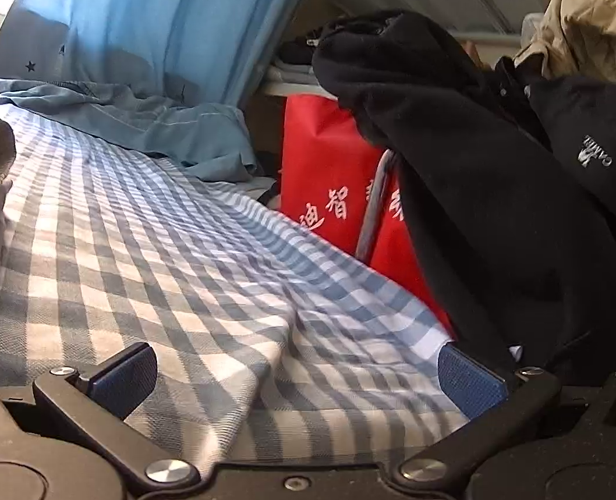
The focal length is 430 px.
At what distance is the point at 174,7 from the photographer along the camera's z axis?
4.350ft

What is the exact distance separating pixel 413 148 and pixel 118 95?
1.205 m

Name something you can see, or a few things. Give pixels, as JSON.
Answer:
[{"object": "checked bedsheet", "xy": [187, 270]}]

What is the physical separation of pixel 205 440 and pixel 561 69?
0.678 m

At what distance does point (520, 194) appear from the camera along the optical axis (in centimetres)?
37.1

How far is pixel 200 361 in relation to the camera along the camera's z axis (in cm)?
20.1

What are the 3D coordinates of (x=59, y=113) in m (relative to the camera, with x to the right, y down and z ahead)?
(-0.655, -0.357, 0.974)

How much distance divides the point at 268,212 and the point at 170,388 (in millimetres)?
512

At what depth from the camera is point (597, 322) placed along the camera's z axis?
0.986 feet

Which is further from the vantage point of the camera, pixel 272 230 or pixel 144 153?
pixel 144 153

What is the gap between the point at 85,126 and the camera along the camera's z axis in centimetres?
100.0

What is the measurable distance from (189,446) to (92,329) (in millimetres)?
73

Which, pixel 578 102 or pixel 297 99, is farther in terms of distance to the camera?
pixel 297 99

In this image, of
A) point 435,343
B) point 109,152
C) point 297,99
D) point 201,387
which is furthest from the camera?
point 109,152

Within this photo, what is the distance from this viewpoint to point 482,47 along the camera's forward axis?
4.325 feet

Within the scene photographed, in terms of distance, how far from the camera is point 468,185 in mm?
396

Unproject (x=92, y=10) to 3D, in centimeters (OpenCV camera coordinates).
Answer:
(-73.2, -81.7, 119.1)

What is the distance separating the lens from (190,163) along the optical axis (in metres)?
1.117
